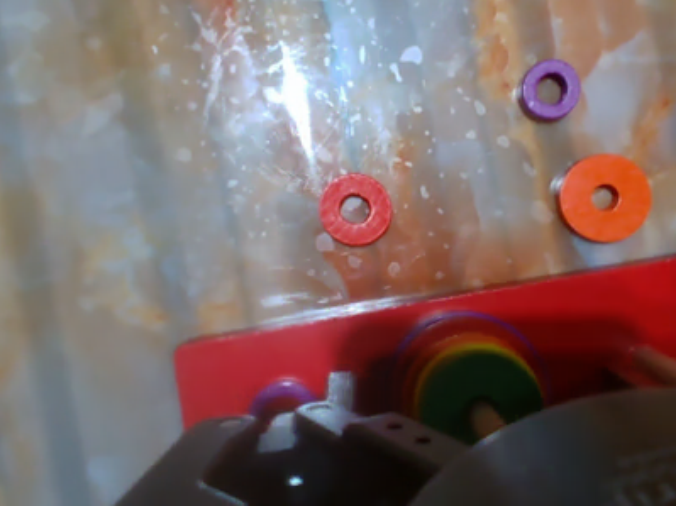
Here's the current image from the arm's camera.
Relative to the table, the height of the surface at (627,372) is 16 millimeters.
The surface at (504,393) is 48 millimeters above the table.
